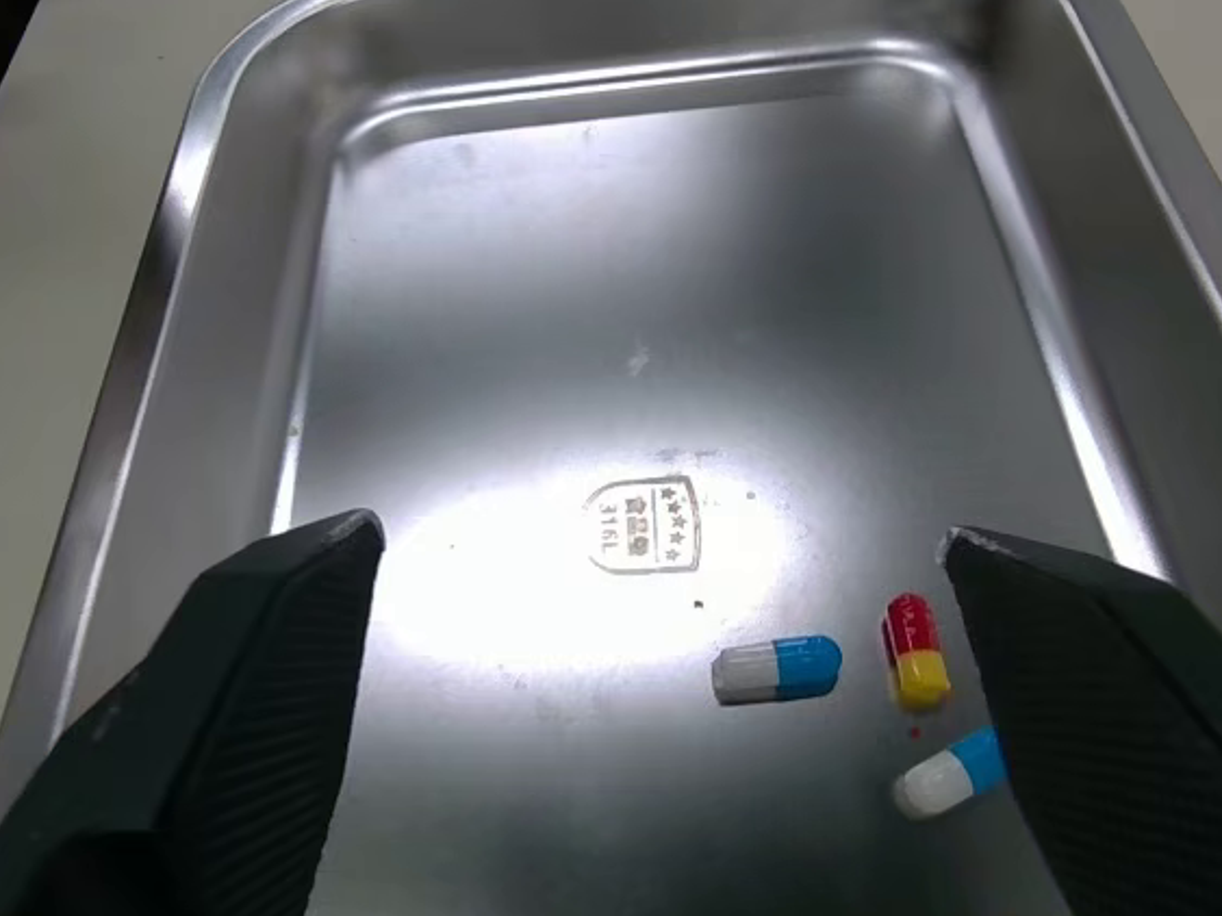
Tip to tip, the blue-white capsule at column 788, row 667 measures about 0.9 in.
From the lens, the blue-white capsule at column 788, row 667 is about 5.7 in away.
